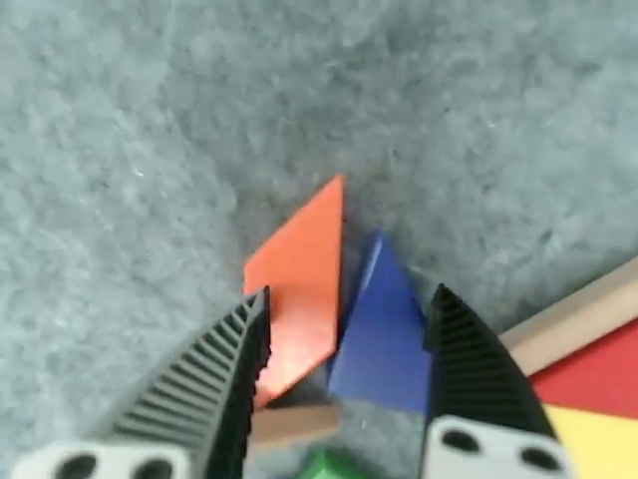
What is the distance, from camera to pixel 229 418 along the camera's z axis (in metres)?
0.09

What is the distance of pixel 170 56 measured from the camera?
4.56 inches

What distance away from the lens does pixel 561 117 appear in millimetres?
118

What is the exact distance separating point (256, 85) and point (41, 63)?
0.06 metres

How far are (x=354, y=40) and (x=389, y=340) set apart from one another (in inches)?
3.05

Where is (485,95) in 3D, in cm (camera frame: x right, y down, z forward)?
(4.5, -3.6, 11.7)

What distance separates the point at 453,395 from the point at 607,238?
0.08 meters

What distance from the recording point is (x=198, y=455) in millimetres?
75

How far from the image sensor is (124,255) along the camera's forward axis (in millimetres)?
128

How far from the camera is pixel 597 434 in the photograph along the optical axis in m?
0.12

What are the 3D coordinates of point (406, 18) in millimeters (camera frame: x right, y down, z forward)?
(24, -53, 112)

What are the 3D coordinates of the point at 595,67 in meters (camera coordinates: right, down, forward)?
(0.072, -0.042, 0.115)

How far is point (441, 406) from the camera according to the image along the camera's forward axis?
8.4 centimetres

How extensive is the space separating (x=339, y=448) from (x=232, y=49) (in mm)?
116

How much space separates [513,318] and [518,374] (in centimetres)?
4.8

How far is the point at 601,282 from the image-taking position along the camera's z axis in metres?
0.12

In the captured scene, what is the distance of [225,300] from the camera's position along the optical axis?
129 mm

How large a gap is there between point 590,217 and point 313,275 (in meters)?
0.08
